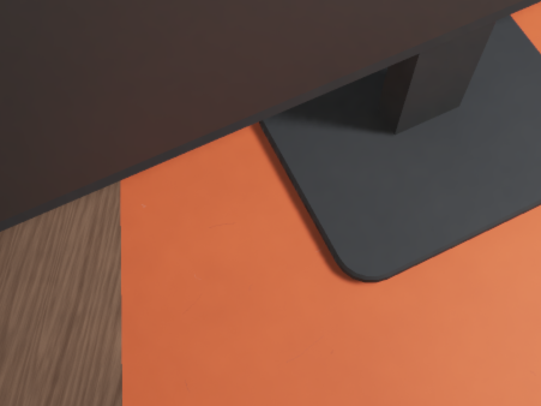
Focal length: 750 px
what's the real distance point 434,238 to the monitor at pixel 233,31
I need it in metres.
Answer: 0.245 metres.
what's the real distance point 308,145 to point 416,161
I need it in metres.
Answer: 0.078 metres.
what's the real distance point 428,350 to point 484,187
I need it in metres.
Answer: 0.121 metres.
what's the real distance point 370,89 to point 448,93
I need it in metres.
Answer: 0.062 metres.
Give me the depth of the monitor at pixel 233,31. I need it in metres.
Answer: 0.328 metres.
How far does the camera sit from point 434,238 (metres)?
Answer: 0.512 metres.
How far off is point 416,161 from whoever took this picture (metres)?
Answer: 0.536 metres.
